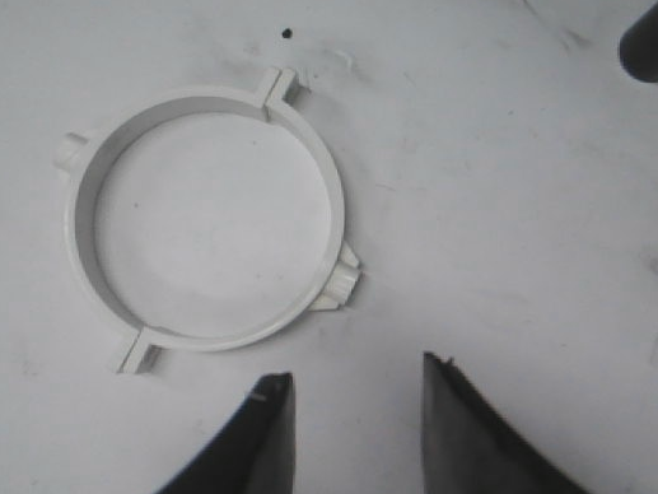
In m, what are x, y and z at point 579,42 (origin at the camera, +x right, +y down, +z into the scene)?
(0.122, -0.099, 0.303)

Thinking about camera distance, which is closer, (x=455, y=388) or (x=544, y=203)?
(x=455, y=388)

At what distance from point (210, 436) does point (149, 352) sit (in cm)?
4.7

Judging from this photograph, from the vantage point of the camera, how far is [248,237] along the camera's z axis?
29.2 centimetres

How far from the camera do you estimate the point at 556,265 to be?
0.955ft

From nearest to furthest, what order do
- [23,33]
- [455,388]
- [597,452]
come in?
[455,388], [597,452], [23,33]

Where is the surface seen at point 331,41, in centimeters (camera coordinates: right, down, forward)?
(0.1, -9.9, 30.3)

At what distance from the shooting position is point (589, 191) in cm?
29.5

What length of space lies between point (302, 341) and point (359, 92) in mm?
121

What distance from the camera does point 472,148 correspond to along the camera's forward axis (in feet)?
0.976

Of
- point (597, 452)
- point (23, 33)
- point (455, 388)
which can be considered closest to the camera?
point (455, 388)

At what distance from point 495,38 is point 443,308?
0.134 metres

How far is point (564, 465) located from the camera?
0.281m

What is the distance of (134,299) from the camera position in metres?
0.288

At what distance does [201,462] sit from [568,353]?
0.788 feet

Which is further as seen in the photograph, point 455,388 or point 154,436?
point 154,436

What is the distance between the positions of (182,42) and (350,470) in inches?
8.39

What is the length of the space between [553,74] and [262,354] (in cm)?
19.2

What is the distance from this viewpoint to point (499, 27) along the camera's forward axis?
0.997ft

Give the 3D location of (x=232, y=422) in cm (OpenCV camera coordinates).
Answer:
(-1.4, 2.6, 9.4)

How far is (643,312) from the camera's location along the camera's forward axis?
289mm

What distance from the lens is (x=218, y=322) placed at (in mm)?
287
